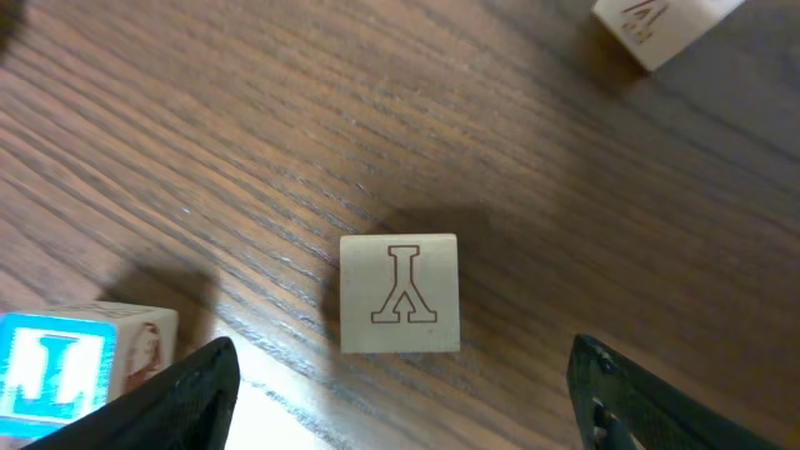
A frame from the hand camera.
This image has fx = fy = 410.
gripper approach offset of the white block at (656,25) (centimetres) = 6.1
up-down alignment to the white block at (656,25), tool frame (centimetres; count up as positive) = 7.5
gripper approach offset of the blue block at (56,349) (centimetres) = 0.7
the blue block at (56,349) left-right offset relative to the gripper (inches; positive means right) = -3.4
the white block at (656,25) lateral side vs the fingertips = right
